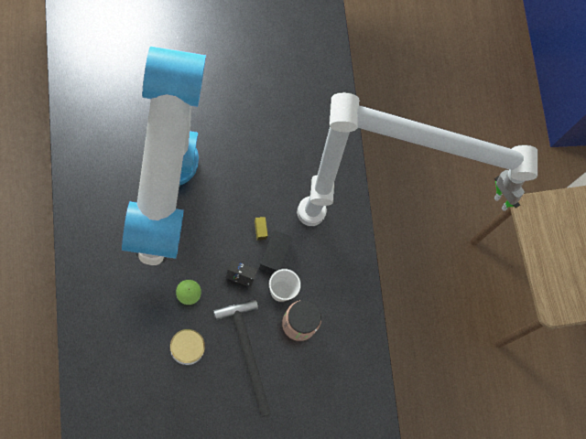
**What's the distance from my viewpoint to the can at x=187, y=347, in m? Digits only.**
2.44

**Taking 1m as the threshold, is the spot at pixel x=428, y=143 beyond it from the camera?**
yes

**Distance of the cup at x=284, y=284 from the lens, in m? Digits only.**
2.55

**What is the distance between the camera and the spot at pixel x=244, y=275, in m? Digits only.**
2.46

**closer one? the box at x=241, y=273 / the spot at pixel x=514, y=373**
box at x=241, y=273

